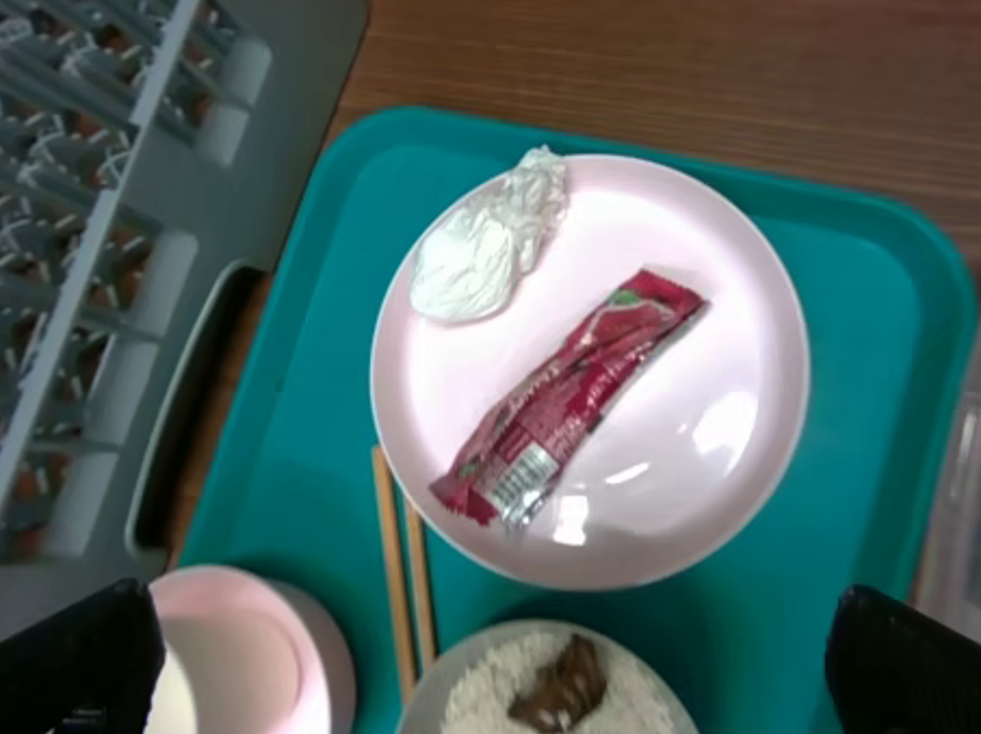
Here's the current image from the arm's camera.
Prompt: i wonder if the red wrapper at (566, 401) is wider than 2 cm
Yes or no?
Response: Yes

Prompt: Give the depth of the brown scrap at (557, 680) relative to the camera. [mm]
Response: 269 mm

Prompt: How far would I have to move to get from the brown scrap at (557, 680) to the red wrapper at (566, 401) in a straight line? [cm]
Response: 10.9 cm

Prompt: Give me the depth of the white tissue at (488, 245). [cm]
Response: 30.0 cm

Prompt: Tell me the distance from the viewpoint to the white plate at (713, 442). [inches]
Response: 11.3 in

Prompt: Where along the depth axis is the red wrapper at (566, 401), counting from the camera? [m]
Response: 0.296 m

